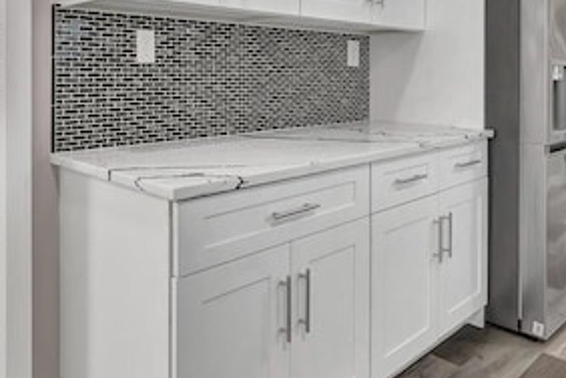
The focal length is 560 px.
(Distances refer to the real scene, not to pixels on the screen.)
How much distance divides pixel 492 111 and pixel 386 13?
67 centimetres

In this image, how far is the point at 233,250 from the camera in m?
1.49

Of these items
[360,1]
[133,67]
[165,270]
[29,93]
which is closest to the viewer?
[165,270]

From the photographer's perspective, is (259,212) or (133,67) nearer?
(259,212)

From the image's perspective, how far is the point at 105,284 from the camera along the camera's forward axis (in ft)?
5.31

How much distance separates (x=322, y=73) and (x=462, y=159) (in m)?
0.79

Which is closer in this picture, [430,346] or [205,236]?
[205,236]

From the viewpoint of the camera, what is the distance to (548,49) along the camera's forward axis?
7.93 feet

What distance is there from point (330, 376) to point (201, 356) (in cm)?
57

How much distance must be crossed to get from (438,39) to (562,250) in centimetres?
113

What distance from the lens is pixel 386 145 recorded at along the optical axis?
80.9 inches

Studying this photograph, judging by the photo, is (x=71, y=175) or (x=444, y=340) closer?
(x=71, y=175)

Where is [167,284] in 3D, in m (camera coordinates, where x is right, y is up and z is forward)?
(-0.28, -0.21, 1.37)

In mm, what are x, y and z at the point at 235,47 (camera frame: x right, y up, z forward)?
(-204, 610, 2320)

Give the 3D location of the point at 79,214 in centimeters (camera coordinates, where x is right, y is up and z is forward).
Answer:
(-62, -7, 170)

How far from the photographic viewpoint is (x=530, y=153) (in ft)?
8.31

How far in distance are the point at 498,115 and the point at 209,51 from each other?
1.36 m

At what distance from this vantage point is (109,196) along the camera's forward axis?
5.06 ft

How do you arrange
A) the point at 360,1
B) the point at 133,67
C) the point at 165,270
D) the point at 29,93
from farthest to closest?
the point at 360,1
the point at 133,67
the point at 29,93
the point at 165,270

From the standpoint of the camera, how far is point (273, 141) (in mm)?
2175

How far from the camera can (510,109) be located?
2545mm

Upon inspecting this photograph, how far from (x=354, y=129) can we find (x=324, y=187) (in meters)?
0.94

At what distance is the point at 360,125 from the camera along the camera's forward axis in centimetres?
282
